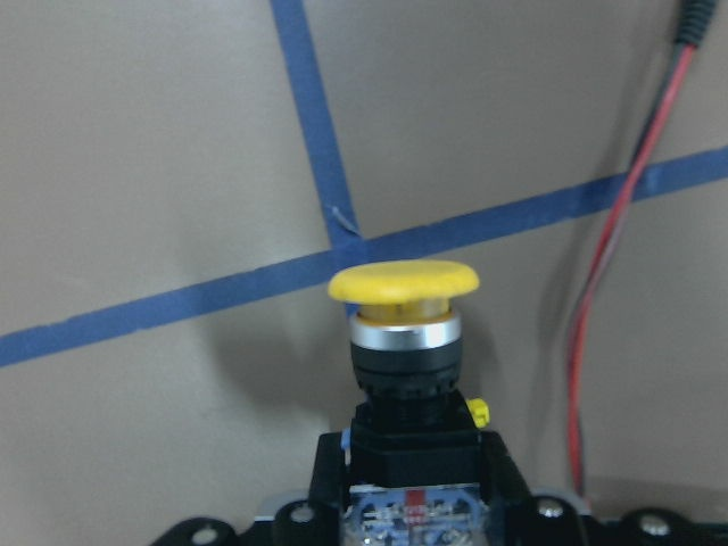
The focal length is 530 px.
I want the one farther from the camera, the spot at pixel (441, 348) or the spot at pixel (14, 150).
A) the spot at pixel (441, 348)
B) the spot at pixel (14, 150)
B) the spot at pixel (14, 150)
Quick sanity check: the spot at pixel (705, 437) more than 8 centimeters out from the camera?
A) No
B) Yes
B) Yes
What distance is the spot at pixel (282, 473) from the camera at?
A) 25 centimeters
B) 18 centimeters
B) 18 centimeters
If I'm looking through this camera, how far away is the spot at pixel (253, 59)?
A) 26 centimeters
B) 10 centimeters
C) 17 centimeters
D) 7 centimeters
C) 17 centimeters
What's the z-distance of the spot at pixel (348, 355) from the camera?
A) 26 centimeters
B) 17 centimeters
B) 17 centimeters
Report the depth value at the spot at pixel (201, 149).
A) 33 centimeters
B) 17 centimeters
B) 17 centimeters
